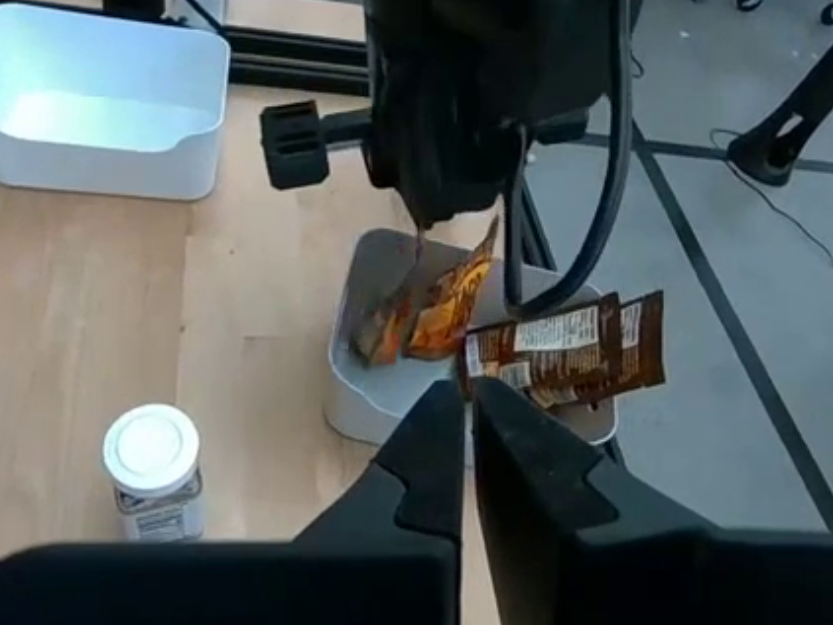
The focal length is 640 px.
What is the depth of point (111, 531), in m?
0.380
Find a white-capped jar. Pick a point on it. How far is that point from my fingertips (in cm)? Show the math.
Where the fingertips would meet: pixel (459, 405), depth: about 10.9 cm
White-capped jar: pixel (152, 434), depth: about 31.4 cm
Ahead = object depth - fingertip depth = 31.4 - 10.9 = 20.5 cm
Right of the fingertips: about -13.2 cm
Down from the fingertips: about 5.0 cm
Total distance = sqrt(ahead^2 + right^2 + down^2) = sqrt(20.5^2 + (-13.2)^2 + 5.0^2) = 24.9 cm
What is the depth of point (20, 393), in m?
0.416
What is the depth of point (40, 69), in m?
0.558
